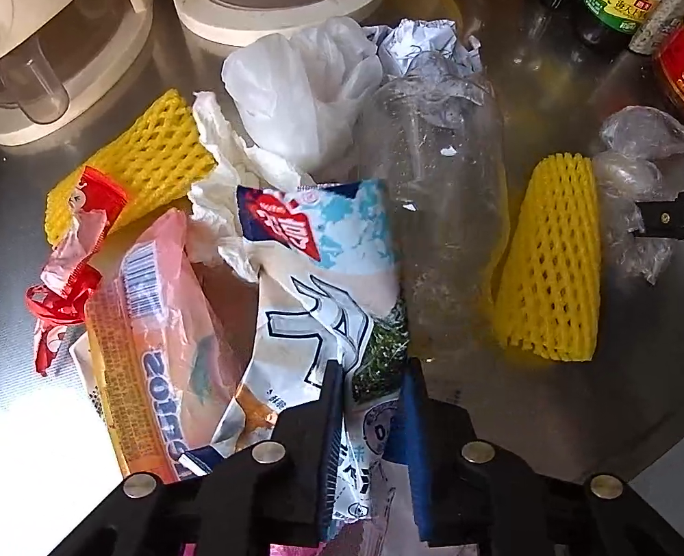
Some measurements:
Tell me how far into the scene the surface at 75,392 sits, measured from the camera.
6.6 inches.
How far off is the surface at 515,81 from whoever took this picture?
8.8 inches.
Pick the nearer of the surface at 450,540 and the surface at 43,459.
The surface at 450,540.
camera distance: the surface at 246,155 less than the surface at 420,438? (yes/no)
No.
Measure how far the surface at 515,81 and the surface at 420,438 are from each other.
8.9 inches.
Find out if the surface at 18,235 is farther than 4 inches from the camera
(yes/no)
Yes.
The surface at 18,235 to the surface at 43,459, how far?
4.8 inches.
